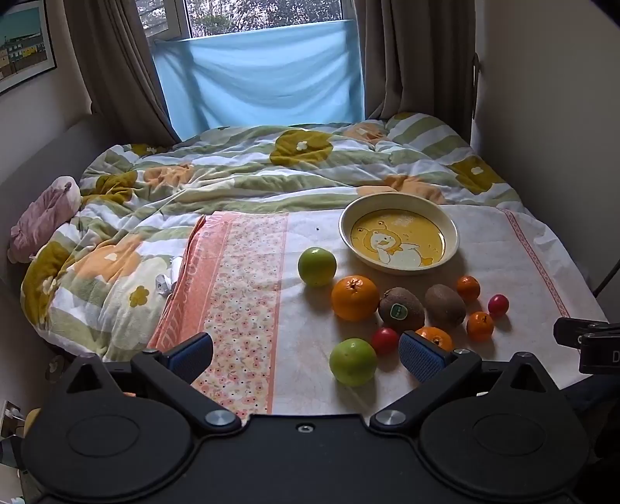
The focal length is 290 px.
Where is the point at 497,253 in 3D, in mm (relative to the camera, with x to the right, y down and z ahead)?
(339, -28, 428)

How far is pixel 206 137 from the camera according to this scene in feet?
4.371

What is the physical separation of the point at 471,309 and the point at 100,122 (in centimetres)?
188.9

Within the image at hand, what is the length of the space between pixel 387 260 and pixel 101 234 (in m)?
0.962

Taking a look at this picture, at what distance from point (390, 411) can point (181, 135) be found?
191.7 centimetres

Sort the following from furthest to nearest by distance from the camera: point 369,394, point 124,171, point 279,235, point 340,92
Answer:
1. point 340,92
2. point 124,171
3. point 279,235
4. point 369,394

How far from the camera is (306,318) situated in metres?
0.385

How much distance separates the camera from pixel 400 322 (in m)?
0.333

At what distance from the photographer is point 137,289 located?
70.6 centimetres

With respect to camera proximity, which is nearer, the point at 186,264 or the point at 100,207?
the point at 186,264

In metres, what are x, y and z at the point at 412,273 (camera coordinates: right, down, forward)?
(0.152, 0.007, 0.392)

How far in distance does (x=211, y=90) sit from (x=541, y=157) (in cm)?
170.3

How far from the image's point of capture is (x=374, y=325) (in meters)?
0.366

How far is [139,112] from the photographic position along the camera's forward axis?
1256 mm

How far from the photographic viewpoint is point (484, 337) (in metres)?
0.311

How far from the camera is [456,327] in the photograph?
345 mm

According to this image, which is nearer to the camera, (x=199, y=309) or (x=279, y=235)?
(x=199, y=309)

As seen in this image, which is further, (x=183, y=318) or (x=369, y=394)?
(x=183, y=318)

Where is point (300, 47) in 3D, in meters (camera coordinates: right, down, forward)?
(-0.029, -1.198, 1.229)

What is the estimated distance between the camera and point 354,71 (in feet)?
4.328

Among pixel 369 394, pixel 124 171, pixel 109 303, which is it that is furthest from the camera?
pixel 124 171

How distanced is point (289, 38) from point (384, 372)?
1.625 metres

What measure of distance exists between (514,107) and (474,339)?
1.200 m
